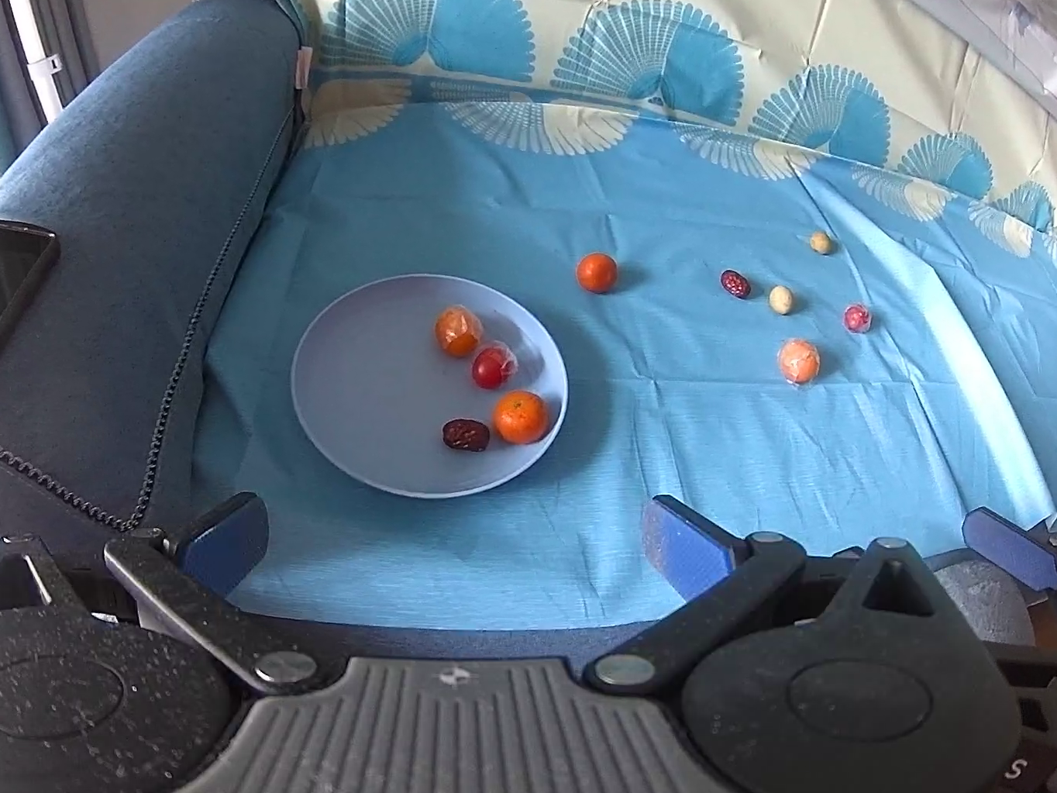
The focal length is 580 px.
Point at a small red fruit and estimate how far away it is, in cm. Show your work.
Pixel: (495, 364)
Edges: (474, 381), (511, 351)
Apparent size = √((511 − 474)² + (381 − 351)²) = 48 px
Physical size ≈ 3.6 cm
Distance = focal length × physical size / apparent size = 580 × 3.6 / 48 = 43.5 cm
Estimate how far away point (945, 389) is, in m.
0.467
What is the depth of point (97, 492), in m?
0.267
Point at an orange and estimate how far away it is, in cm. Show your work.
Pixel: (521, 414)
Edges: (493, 417), (549, 417)
Apparent size = 549 − 493 = 56 px
Physical size ≈ 3.9 cm
Distance = focal length × physical size / apparent size = 580 × 3.9 / 56 = 40.4 cm
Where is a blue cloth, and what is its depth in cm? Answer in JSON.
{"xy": [912, 431], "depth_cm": 43.4}
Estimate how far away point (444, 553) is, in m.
0.354
